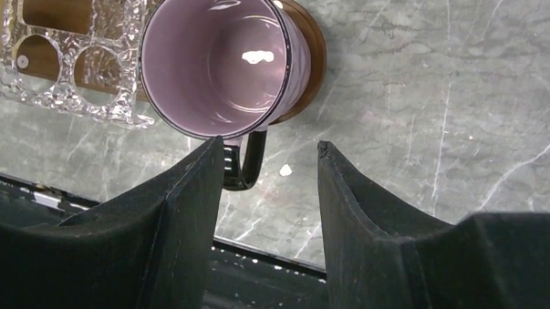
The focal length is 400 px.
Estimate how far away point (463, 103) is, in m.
0.294
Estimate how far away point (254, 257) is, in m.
0.340
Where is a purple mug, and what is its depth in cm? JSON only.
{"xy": [226, 57], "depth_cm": 29.8}
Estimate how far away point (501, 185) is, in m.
0.292
